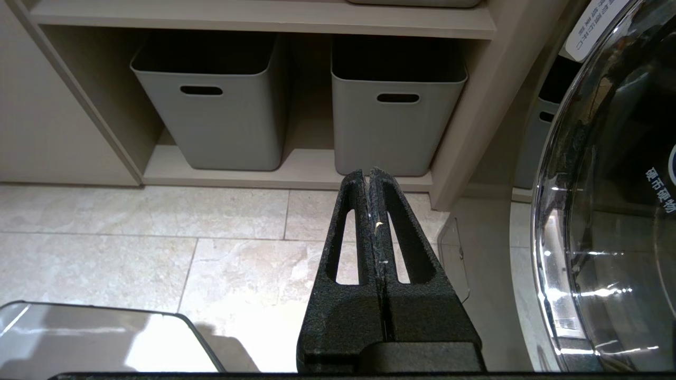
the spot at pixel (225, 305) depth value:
69.9 cm
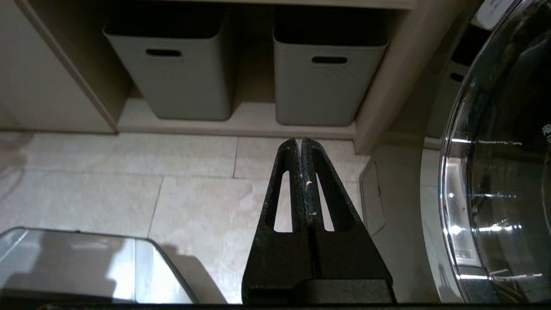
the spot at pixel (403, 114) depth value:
51.0 cm
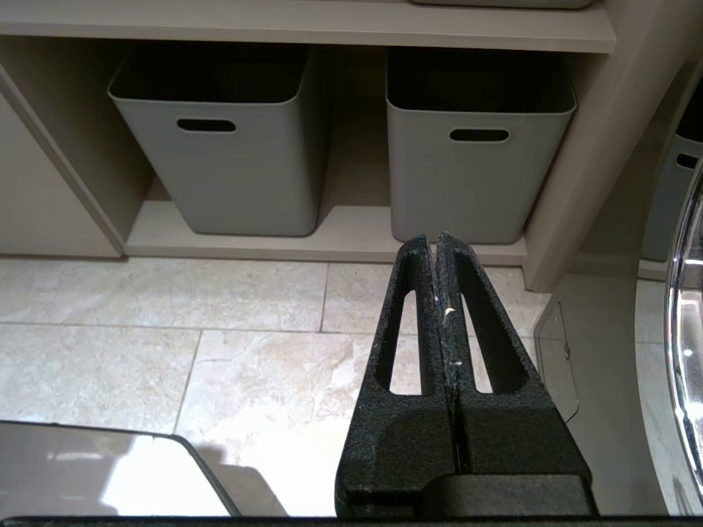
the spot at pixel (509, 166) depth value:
65.4 cm
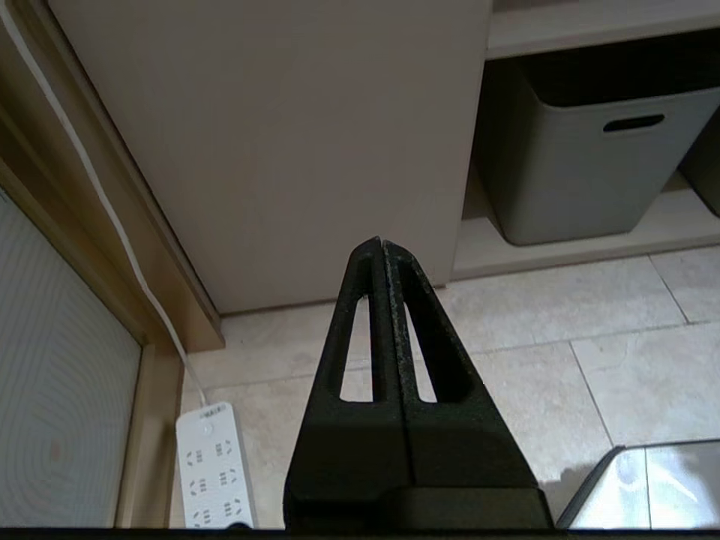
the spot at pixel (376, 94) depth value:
53.2 cm
